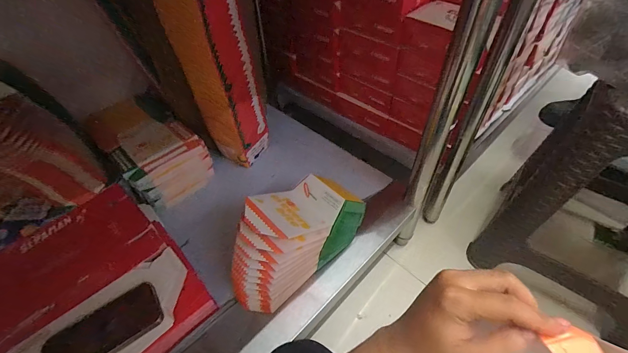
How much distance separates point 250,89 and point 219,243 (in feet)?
1.205

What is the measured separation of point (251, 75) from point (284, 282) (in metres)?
0.408

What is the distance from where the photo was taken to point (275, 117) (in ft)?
2.563

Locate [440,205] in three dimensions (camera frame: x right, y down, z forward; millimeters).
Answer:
(330, 75, 784)

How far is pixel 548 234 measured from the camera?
0.781 m

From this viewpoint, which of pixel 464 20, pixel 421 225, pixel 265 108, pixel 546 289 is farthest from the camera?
pixel 421 225

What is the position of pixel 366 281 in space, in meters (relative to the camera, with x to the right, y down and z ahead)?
(0.128, 0.253, 0.729)

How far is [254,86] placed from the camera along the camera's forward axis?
2.131 feet

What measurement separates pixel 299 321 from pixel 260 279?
0.113 metres

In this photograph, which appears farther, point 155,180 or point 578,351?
point 155,180

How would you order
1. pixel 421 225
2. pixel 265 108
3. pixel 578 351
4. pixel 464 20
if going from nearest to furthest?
1. pixel 578 351
2. pixel 464 20
3. pixel 265 108
4. pixel 421 225

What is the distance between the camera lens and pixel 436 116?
0.498 metres

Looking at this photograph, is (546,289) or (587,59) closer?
(587,59)

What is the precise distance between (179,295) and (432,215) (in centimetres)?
62.6

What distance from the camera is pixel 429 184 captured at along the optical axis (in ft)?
1.997

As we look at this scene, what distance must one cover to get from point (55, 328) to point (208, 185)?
1.172ft

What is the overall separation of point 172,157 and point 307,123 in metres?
0.362

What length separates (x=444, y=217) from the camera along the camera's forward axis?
84.9cm

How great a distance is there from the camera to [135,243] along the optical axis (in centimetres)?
59.2

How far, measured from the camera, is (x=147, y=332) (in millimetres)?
458

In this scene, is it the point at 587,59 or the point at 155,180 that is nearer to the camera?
the point at 587,59

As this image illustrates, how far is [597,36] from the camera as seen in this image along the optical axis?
1.514ft

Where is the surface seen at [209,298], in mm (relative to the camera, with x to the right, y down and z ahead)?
(-178, 208, 516)
